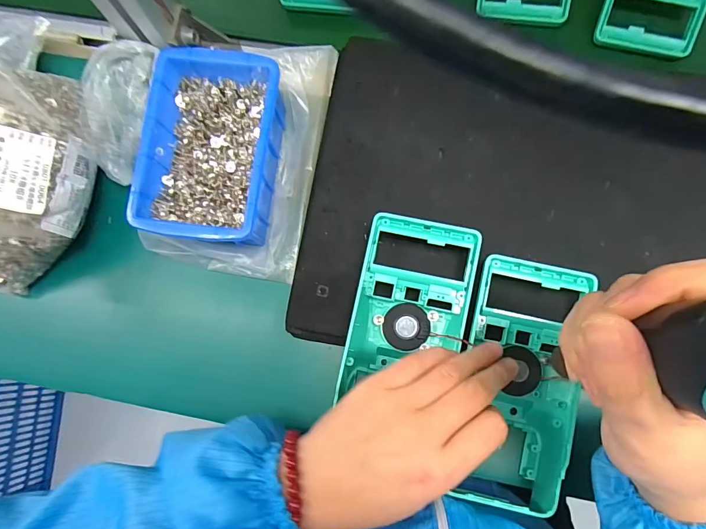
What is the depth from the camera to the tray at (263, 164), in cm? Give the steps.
Opposite edges: (225, 50), (193, 240)
True size parallel to the image plane ≈ 15.5 cm
Apparent size = √((225 − 193)² + (240 − 50)²) = 193 px
Focal length ≈ 390 px
Distance from the camera = focal length × true size / apparent size = 390 × 15.5 / 193 = 31.3 cm
